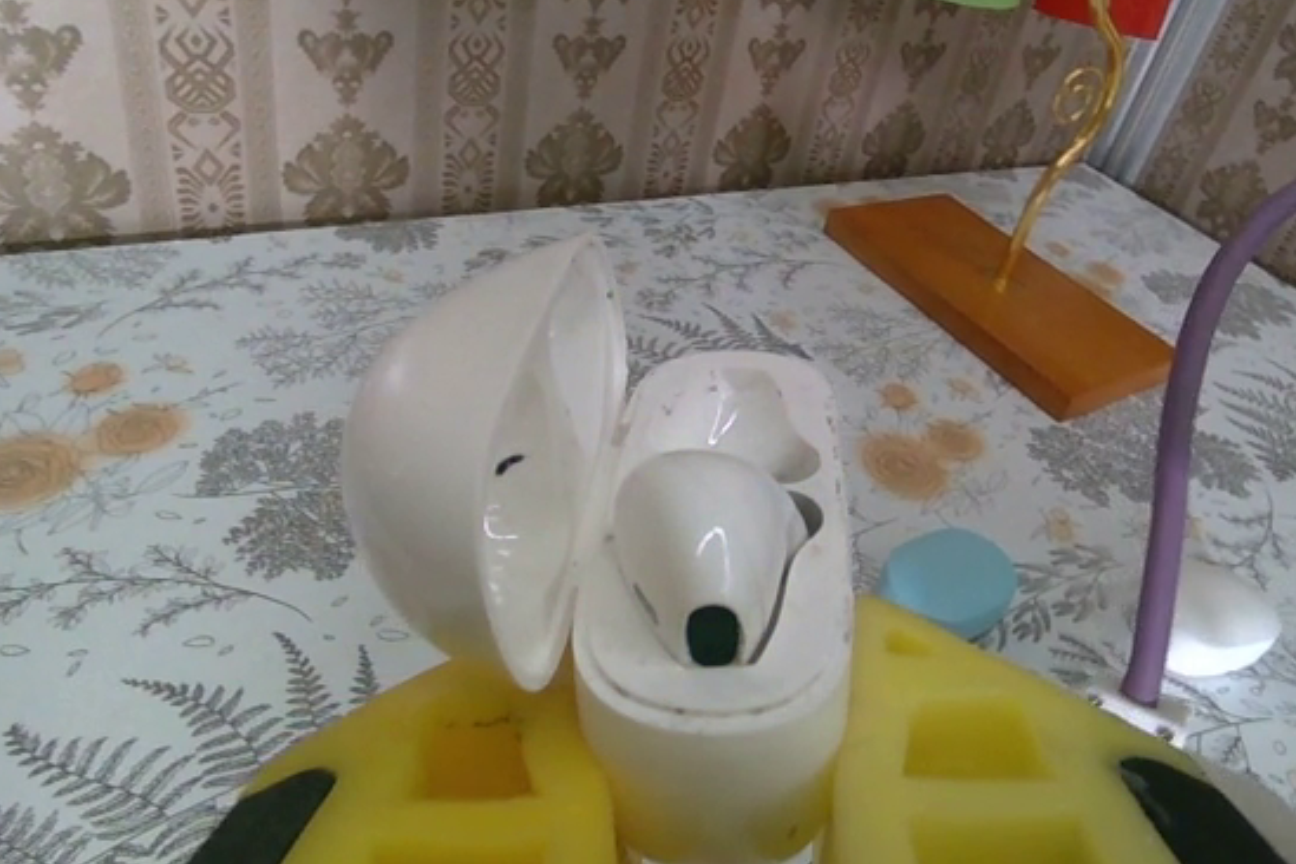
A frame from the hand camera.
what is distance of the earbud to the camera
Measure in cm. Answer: 6.4 centimeters.
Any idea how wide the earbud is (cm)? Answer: 1.3 centimeters.
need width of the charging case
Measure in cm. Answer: 4.2 centimeters.
